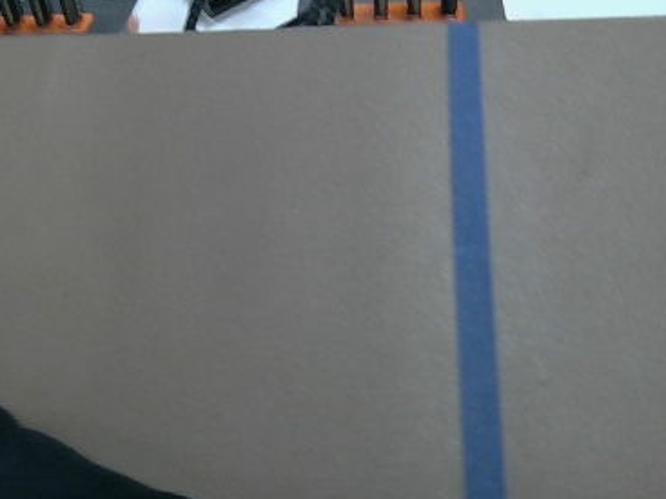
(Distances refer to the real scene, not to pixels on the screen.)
point (659, 409) to point (334, 307) dist:
86 millimetres
estimated depth of point (17, 458):
217 millimetres
viewer distance to point (365, 176):
255 millimetres
point (42, 135) depth from viewpoint:
267 millimetres
point (256, 443) distance to camera:
218 millimetres
lens-to-point (334, 307) distance:
236 millimetres
